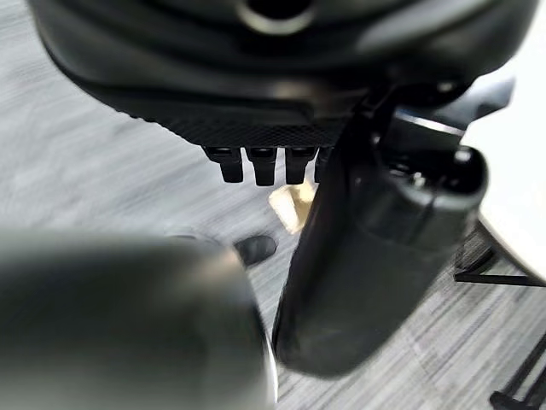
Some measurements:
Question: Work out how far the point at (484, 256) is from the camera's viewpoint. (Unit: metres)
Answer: 0.794 m.

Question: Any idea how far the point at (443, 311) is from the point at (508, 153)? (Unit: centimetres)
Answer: 53.6 cm.

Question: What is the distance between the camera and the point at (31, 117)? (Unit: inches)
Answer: 21.9 in.

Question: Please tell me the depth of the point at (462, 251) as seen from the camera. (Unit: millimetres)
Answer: 788 mm.

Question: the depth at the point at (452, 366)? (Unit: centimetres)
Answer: 73.1 cm.

